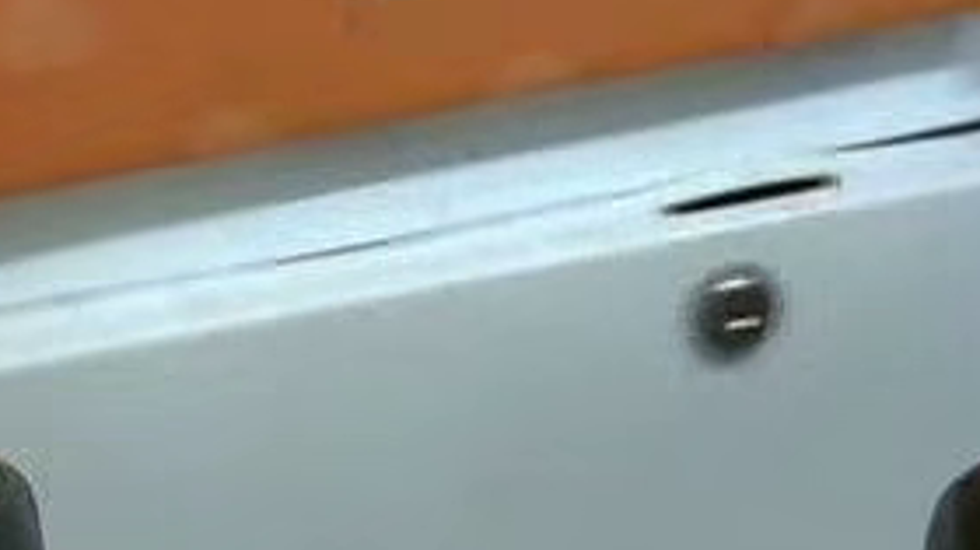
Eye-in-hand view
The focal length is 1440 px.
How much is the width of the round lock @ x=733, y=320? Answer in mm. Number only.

20

